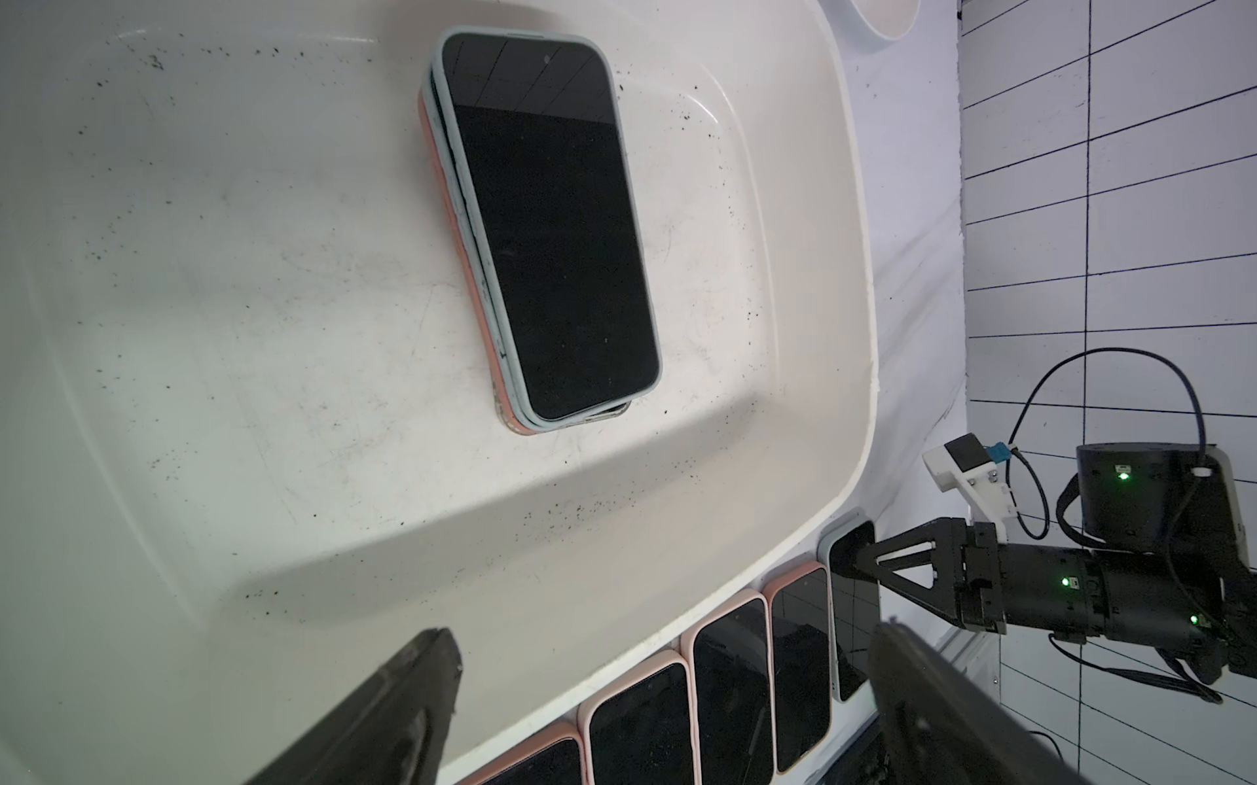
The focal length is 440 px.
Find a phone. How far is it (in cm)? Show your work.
Location: (550, 224)
Opposite edges: (457, 241), (632, 201)
Apparent span = sqrt((632 - 457)^2 + (241 - 201)^2) = 180 px
True span ≈ 8.1 cm
Depth = focal length * true span / apparent span = 440 * 8.1 / 180 = 19.8 cm
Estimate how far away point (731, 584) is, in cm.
21.8
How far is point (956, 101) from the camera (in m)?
0.494
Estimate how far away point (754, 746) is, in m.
0.337
